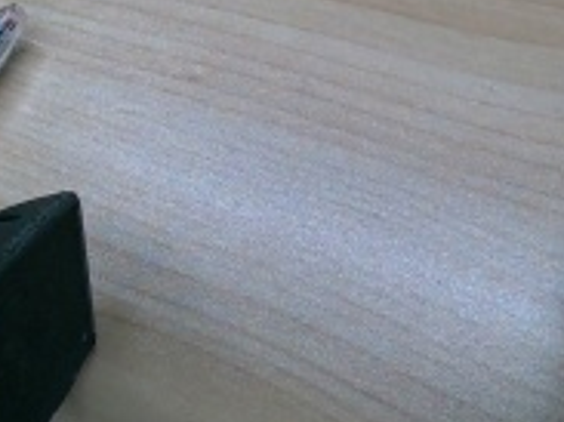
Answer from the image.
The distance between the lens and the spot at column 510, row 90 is 12 cm.
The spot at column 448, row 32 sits 12 cm from the camera.
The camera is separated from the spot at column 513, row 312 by 10 cm.
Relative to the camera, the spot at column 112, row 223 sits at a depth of 11 cm.
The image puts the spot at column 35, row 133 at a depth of 12 cm.
